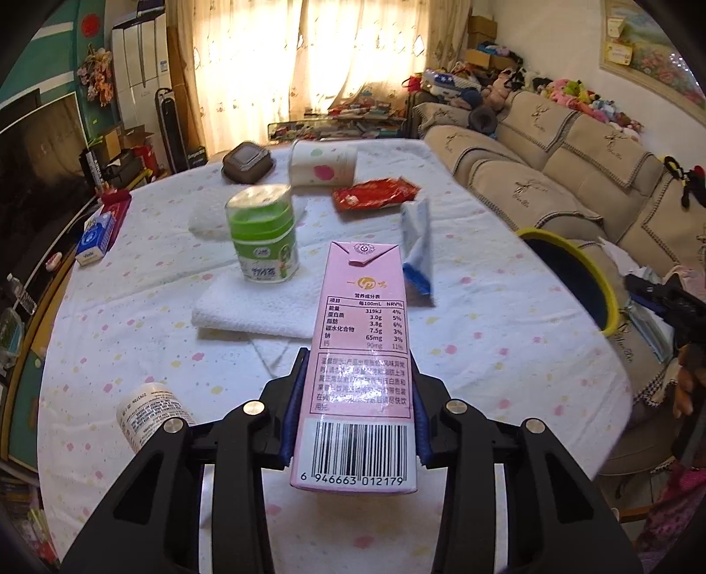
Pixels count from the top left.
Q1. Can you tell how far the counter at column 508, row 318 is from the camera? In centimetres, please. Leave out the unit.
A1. 20.9

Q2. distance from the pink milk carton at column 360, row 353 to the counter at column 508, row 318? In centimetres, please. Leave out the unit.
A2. 17.1

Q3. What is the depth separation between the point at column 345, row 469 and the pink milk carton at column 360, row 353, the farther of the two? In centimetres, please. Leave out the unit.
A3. 3.3

